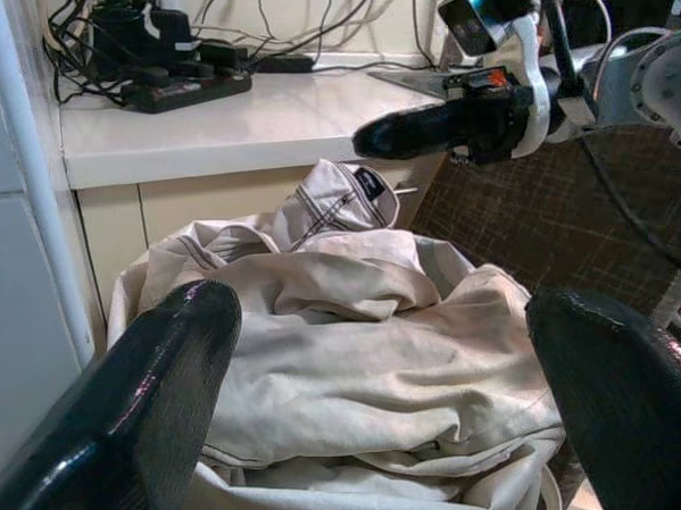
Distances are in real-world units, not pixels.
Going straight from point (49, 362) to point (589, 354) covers 13.4 in.
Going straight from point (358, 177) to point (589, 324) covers 18.2 in.
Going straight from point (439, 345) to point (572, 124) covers 7.1 in.
